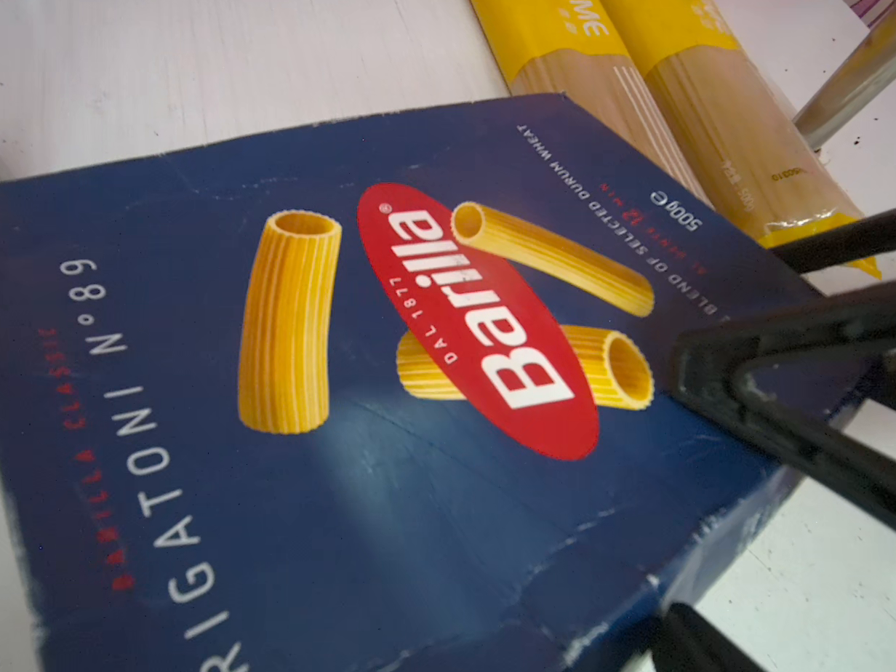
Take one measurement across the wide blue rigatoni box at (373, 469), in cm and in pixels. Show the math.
True size ≈ 12.9 cm
Endpoints: (17, 535), (689, 412)
Size in pixels = sqrt((689 - 17)^2 + (535 - 412)^2) = 683 px
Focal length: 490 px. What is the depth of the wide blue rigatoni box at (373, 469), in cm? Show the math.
Depth = focal length * true size / size in pixels = 490 * 12.9 / 683 = 9.3 cm
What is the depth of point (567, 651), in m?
0.078
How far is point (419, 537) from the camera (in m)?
0.086
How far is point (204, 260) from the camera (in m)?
0.113
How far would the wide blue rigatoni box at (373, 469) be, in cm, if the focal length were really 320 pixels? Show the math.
Depth = focal length * true size / size in pixels = 320 * 12.9 / 683 = 6.0 cm
